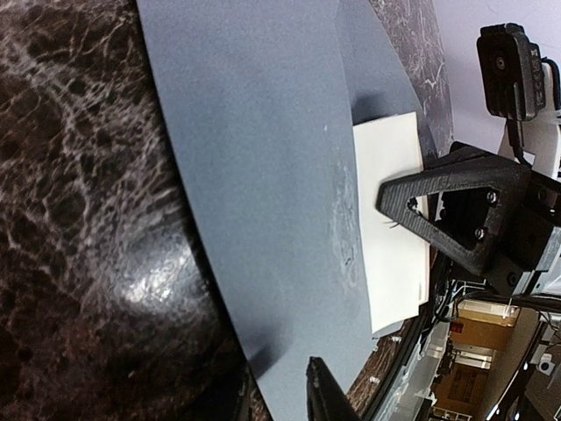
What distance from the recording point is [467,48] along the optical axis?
386 mm

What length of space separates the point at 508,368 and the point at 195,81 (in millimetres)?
6850

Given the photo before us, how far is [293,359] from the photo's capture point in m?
0.111

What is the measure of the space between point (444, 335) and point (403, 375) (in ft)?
1.475

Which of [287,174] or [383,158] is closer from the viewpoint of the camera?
[287,174]

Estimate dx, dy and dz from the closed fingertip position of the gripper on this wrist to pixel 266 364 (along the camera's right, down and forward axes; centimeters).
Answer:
(-0.5, 0.1, 0.6)

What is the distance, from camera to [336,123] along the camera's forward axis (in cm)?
11.8

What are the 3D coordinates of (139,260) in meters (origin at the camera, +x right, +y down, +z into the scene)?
(-0.031, 0.011, 0.065)

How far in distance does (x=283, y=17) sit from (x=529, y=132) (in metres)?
0.151

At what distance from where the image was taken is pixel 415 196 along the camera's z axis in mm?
139

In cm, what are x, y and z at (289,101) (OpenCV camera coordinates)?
(0.6, -3.7, 9.6)

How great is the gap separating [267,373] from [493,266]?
0.135 metres

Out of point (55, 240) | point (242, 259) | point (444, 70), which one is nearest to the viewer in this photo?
point (55, 240)

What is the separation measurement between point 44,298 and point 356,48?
0.154 metres

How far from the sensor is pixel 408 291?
16.5 centimetres

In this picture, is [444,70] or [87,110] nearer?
[87,110]

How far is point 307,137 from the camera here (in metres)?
0.104

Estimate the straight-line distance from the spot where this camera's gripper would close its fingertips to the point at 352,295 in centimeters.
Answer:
6.5

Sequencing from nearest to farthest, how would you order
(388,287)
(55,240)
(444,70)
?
(55,240), (388,287), (444,70)

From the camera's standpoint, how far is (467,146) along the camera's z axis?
0.160 m

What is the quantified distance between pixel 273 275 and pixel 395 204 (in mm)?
79

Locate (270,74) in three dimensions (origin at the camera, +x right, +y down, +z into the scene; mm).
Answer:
(-1, -43, 88)

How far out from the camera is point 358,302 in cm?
15.2

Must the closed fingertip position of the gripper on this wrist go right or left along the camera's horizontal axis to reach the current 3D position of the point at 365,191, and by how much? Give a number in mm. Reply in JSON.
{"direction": "right", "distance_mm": 42}

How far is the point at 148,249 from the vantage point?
66 mm

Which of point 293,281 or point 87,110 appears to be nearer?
point 87,110

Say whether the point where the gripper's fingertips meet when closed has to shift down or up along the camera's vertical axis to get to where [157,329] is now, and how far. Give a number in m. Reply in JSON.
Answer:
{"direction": "up", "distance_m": 0.024}
